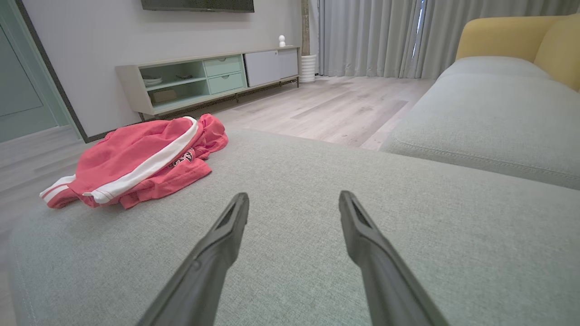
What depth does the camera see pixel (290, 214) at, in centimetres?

Approximately 25.5 cm.

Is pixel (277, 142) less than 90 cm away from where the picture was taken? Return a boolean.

true

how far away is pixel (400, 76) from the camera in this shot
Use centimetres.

About 316.8 cm.

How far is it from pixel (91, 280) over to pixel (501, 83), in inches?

~52.2 in

